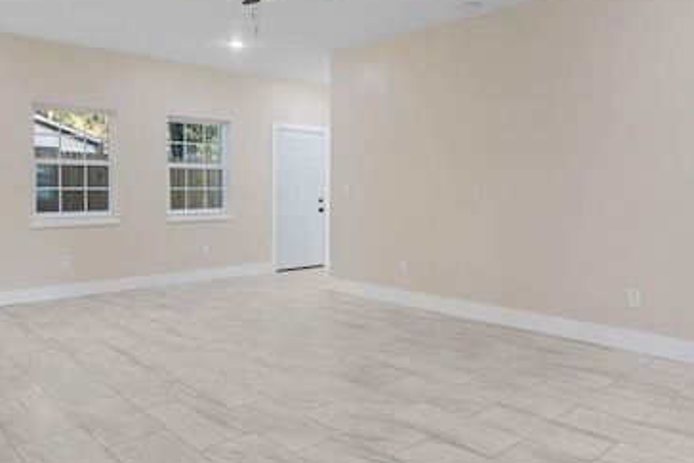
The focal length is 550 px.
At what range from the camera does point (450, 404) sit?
304 cm

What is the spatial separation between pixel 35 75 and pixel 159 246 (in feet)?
7.48

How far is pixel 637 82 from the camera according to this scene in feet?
13.0

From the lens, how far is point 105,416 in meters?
2.81

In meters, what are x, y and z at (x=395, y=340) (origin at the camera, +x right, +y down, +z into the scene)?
(0.36, 0.82, 4.33)

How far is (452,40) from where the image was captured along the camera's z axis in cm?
510

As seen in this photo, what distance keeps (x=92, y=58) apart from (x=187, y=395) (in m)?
4.32

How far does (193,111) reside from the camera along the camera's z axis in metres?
6.70

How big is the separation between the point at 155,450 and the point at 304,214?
5727 millimetres

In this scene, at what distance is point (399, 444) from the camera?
2.57 meters

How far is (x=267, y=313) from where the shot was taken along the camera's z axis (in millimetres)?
5162

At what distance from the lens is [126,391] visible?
3147 millimetres

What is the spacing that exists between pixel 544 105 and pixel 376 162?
1915 mm

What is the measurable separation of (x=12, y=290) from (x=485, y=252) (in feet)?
15.0

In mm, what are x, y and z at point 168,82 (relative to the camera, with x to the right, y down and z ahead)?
(-2157, -1797, 6431)

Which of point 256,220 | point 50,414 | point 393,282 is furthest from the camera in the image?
point 256,220

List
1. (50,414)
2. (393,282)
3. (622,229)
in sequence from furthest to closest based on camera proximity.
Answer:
(393,282) → (622,229) → (50,414)

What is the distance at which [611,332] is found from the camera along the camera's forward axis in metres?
4.21

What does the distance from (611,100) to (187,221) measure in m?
4.76

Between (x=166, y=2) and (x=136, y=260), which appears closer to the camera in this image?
(x=166, y=2)

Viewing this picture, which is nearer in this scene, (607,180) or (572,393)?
(572,393)

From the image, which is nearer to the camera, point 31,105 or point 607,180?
point 607,180

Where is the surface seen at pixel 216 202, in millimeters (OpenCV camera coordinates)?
(-1738, -388, 7188)
